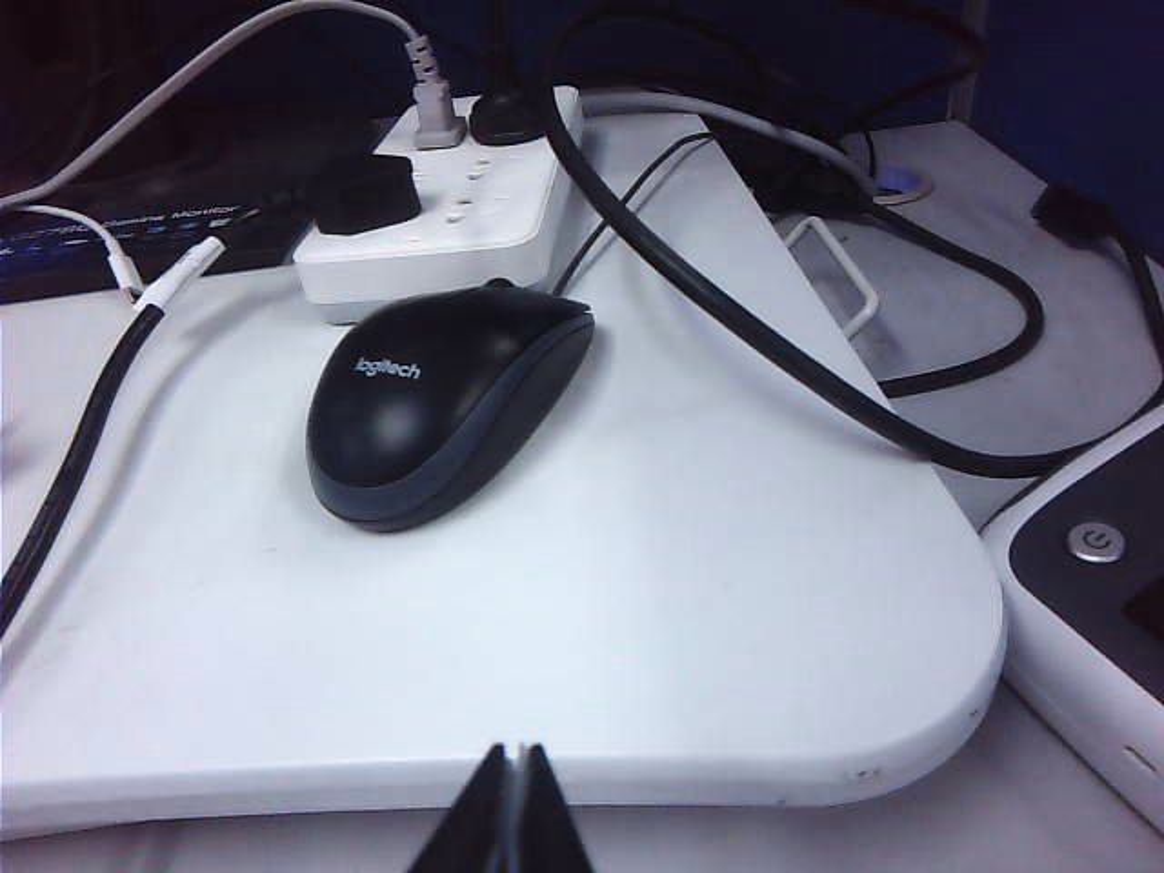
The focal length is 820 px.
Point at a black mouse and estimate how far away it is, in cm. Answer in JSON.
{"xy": [446, 408], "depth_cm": 21.1}
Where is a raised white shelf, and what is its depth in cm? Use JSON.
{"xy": [692, 601], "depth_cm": 19.0}
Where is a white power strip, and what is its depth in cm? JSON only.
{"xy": [435, 219], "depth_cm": 30.4}
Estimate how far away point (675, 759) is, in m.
0.160
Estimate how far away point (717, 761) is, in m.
0.159
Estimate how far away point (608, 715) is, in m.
0.168
